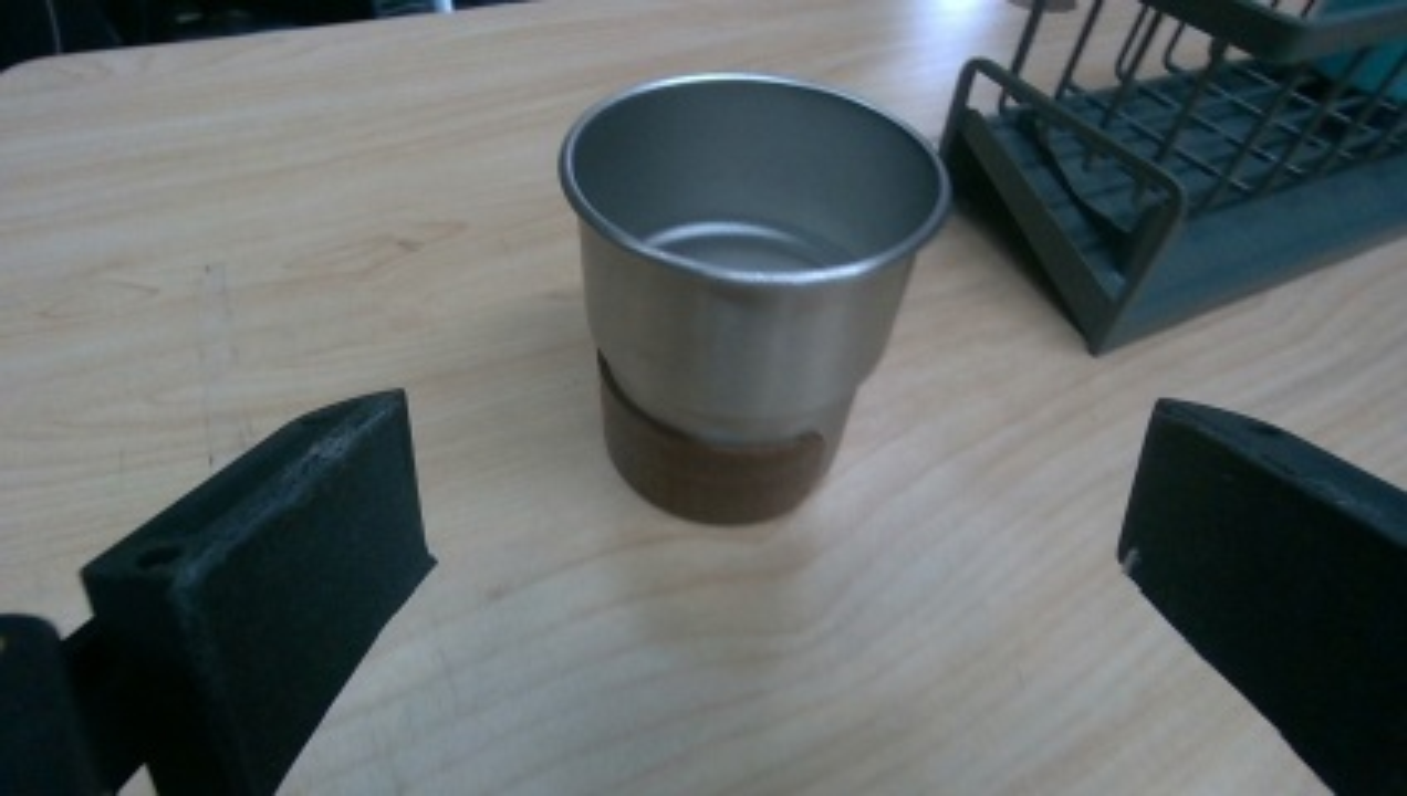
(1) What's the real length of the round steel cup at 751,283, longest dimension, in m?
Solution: ~0.105 meters.
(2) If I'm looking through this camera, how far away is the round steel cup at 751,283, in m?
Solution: ~0.121 meters.
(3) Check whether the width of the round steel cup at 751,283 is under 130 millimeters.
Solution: Yep.
